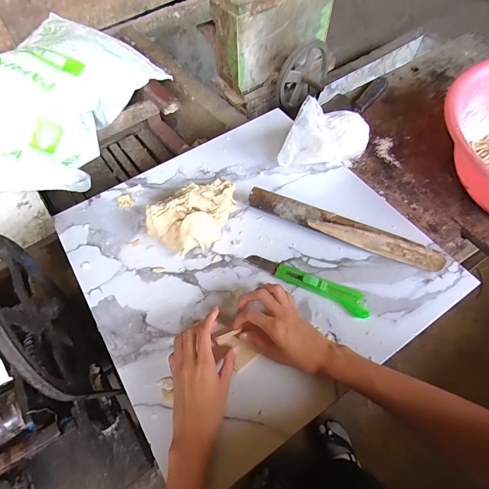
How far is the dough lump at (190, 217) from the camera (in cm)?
52.4
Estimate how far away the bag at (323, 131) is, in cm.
57.2
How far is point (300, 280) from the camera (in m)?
0.475
